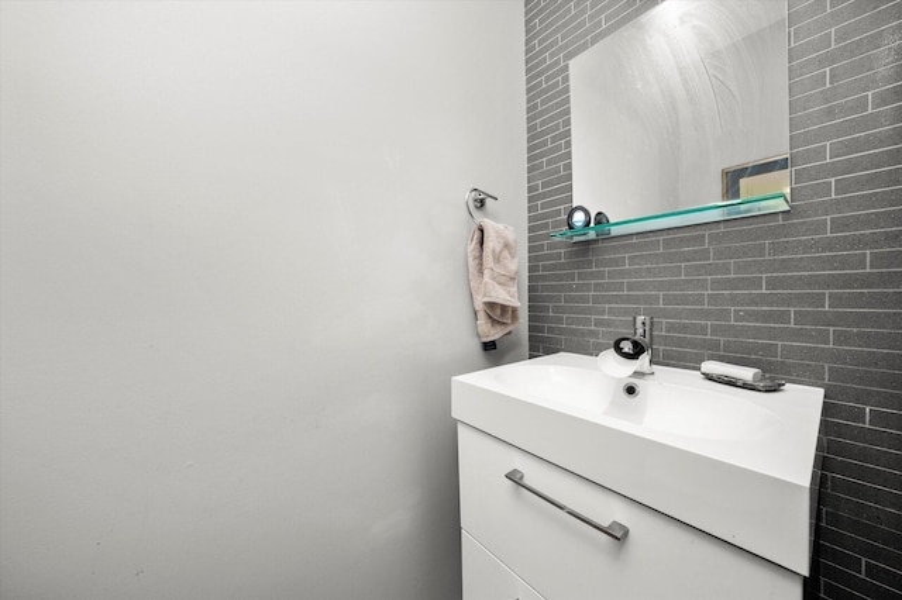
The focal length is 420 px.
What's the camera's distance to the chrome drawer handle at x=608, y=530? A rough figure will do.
626 millimetres.
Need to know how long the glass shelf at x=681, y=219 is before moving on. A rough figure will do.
About 504 millimetres, I think.
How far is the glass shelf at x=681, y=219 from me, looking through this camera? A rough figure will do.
945 millimetres, roughly.
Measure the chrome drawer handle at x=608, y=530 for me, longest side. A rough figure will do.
I'd guess 199 millimetres.
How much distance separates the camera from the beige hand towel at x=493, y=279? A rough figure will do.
About 1100 millimetres from the camera.
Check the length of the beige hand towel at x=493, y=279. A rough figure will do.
Roughly 310 millimetres at its longest.
